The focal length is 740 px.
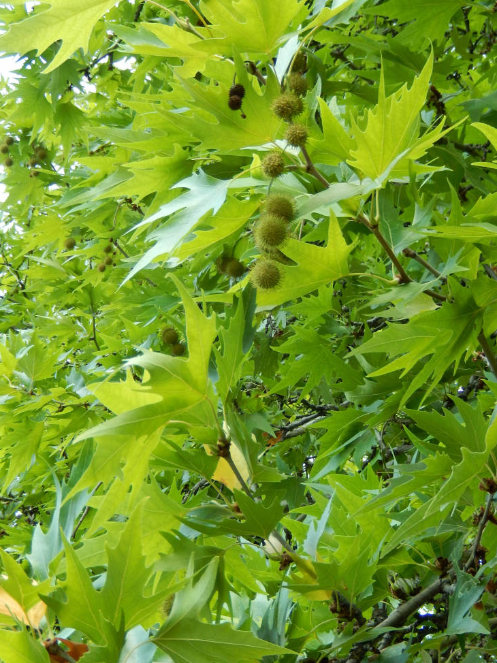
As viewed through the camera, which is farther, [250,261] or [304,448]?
[304,448]

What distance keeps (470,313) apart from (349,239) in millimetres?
693

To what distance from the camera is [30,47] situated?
1.47 m

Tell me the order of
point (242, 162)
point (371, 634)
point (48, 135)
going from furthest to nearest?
point (48, 135)
point (242, 162)
point (371, 634)

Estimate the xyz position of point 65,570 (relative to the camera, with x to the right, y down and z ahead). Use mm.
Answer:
(-405, 529, 1651)

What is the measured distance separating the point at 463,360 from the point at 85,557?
4.22 feet

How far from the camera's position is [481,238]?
4.56ft

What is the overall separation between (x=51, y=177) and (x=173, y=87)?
8.68 feet

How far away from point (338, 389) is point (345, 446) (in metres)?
0.20

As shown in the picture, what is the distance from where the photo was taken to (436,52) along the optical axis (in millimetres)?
2394

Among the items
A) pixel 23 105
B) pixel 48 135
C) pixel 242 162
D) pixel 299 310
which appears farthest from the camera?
pixel 48 135

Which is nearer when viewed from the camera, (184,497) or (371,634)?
(371,634)

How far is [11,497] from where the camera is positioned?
172 inches

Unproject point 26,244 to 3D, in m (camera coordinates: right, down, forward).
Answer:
(-1.63, -0.64, 5.50)

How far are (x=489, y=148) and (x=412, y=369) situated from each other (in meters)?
1.08

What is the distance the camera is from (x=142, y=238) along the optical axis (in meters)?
3.41

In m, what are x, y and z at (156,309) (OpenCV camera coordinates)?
(-0.30, -0.07, 2.43)

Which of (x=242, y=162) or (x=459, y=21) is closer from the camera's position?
(x=242, y=162)

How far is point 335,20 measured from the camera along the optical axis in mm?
1752

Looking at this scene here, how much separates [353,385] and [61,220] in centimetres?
247

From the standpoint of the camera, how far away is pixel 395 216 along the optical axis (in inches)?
64.4

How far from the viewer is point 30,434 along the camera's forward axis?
111 inches

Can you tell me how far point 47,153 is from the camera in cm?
418
